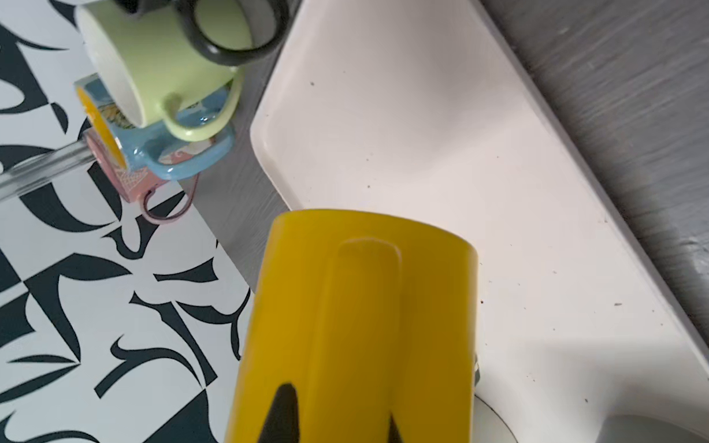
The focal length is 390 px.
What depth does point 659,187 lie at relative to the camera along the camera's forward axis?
0.516 ft

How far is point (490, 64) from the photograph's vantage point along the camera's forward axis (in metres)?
0.177

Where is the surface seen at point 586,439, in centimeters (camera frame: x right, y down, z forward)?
(15.3, 13.4, 26.5)

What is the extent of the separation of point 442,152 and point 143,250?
2.295ft

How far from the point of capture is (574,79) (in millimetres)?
158

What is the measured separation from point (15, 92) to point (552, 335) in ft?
2.263

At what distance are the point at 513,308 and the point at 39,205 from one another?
804 millimetres

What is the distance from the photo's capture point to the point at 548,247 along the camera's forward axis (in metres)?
0.208

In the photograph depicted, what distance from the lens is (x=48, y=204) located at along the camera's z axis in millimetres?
697

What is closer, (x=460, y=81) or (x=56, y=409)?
(x=460, y=81)

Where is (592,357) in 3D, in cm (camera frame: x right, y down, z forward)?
(13.5, 7.2, 22.5)

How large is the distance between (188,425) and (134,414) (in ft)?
0.301

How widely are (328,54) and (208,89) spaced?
110 mm

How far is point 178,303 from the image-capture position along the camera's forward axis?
75.6 centimetres

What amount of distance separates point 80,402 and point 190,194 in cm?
44.1

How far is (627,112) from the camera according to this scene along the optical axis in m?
0.151

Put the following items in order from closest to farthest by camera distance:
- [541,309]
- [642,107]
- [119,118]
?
[642,107] < [541,309] < [119,118]

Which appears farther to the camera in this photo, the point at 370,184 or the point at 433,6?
the point at 370,184

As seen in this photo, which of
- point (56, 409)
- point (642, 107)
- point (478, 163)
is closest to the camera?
point (642, 107)

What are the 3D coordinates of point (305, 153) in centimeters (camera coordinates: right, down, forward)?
(-4.3, -5.6, 33.8)

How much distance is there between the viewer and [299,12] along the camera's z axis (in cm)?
23.4

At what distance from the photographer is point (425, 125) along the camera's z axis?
0.225m

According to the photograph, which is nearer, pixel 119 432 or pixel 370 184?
pixel 370 184
